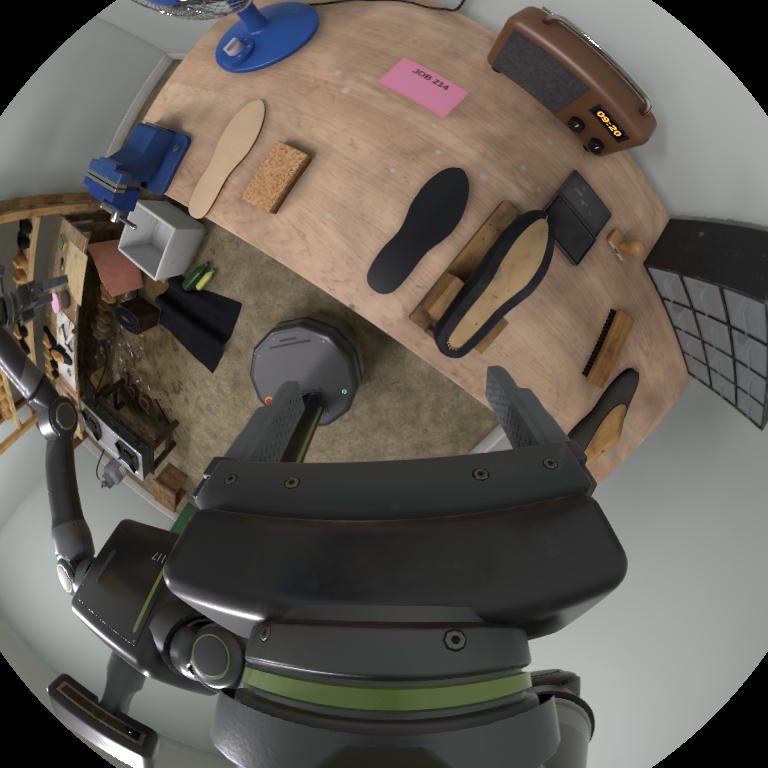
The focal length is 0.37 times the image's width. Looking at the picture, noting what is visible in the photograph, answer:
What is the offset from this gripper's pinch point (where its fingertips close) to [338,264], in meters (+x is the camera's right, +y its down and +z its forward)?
(-0.077, -0.191, 0.251)

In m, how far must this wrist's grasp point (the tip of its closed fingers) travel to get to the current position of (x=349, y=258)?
0.322

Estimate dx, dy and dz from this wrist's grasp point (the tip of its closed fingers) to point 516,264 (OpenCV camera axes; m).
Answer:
(0.160, -0.151, 0.139)

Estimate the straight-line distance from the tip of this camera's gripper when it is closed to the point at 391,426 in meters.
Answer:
1.471

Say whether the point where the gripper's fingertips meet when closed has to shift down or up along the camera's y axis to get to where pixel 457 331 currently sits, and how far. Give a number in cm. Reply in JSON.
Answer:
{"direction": "up", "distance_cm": 6.9}

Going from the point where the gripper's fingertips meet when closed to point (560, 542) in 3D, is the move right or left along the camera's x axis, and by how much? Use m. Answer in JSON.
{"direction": "right", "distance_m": 0.032}

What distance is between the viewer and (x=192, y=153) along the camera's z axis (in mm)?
308

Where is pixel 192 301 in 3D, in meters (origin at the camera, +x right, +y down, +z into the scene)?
(-1.055, -0.455, 1.261)

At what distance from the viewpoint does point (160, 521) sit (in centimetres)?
210.8

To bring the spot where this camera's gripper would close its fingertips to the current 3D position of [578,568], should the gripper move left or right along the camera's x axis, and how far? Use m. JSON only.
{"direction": "right", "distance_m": 0.033}

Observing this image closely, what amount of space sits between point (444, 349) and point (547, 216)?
23.2 centimetres

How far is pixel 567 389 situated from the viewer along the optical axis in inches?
19.54

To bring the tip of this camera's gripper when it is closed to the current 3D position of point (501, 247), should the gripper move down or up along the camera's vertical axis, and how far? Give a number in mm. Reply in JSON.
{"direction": "up", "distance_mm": 168}

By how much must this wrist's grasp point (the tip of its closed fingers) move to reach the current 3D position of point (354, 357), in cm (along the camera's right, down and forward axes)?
(-13.1, -11.6, 103.4)

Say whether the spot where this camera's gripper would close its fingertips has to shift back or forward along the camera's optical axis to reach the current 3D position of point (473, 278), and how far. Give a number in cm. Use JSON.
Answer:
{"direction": "forward", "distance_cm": 16.5}

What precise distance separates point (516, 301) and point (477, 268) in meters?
0.066

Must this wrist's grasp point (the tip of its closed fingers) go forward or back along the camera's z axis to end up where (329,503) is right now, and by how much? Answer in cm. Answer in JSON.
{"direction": "back", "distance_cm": 10.0}

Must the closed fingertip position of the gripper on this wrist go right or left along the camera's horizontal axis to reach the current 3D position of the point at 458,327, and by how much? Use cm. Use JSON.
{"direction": "right", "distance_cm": 8.9}

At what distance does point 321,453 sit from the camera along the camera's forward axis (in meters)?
1.733
